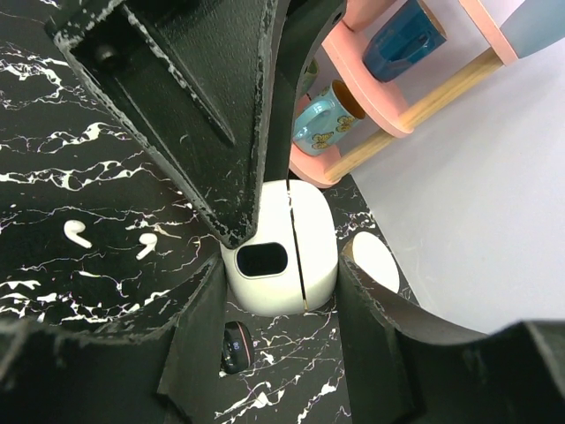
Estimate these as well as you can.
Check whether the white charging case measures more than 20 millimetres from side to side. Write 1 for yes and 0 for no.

1

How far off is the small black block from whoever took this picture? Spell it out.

three hundred seventy-four millimetres

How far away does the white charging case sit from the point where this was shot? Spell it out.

one hundred twenty-seven millimetres

